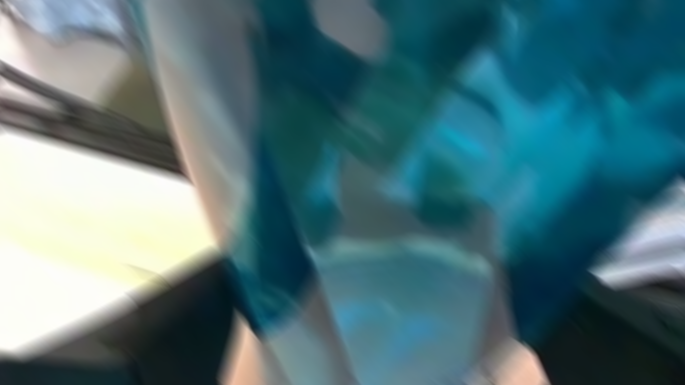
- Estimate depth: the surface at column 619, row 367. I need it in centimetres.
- ~7.0 cm
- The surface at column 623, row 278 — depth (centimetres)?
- ~14.3 cm
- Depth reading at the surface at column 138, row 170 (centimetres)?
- ~19.7 cm
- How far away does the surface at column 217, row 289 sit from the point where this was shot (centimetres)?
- ~8.5 cm
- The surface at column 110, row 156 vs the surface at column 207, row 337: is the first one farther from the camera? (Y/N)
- Y
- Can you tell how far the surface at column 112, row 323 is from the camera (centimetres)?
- ~6.7 cm
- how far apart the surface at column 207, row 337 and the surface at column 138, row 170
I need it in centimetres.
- ~13.9 cm
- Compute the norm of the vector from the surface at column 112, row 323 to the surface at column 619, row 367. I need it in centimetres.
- ~8.2 cm
